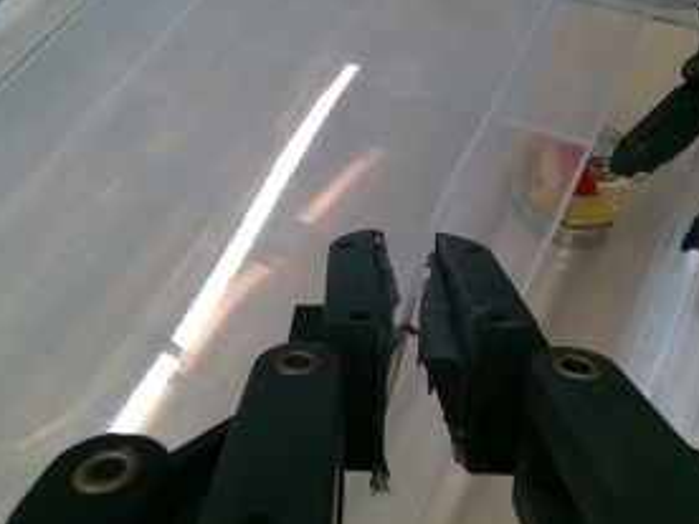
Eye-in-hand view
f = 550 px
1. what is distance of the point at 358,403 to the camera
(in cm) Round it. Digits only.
8
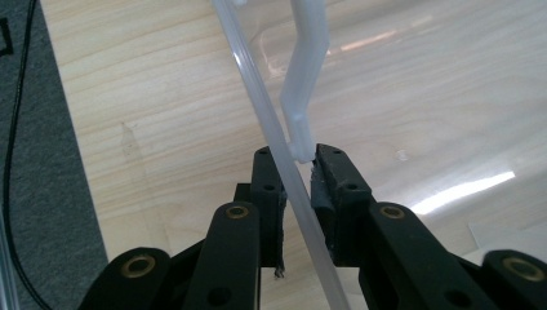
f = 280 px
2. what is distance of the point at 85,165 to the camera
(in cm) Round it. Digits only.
17
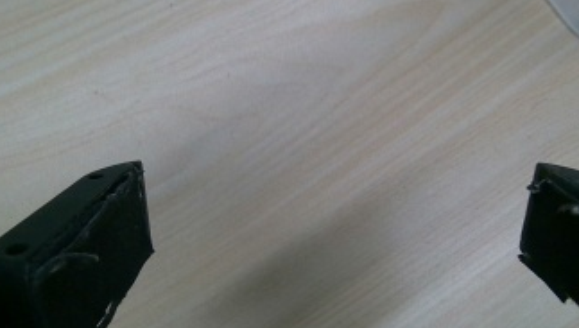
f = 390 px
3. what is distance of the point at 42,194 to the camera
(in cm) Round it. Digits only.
14
